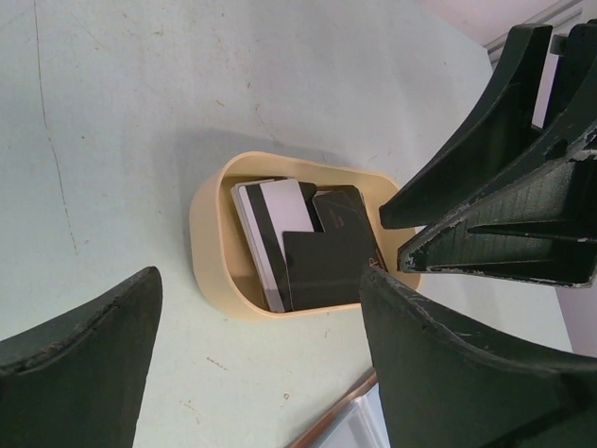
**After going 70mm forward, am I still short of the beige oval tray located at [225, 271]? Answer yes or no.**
No

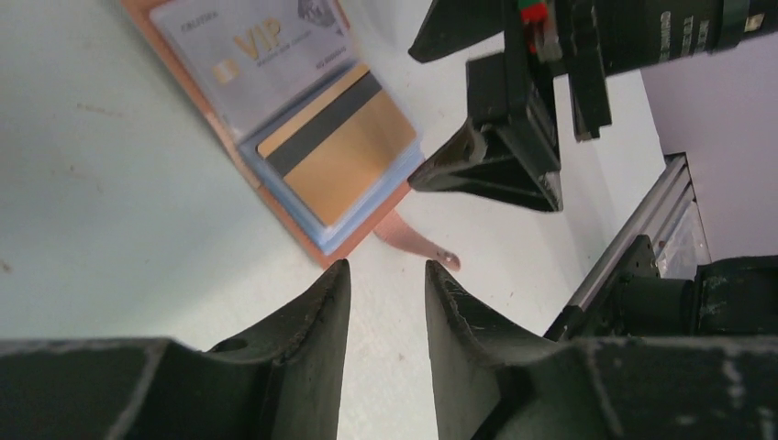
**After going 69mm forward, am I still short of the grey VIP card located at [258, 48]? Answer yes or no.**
Yes

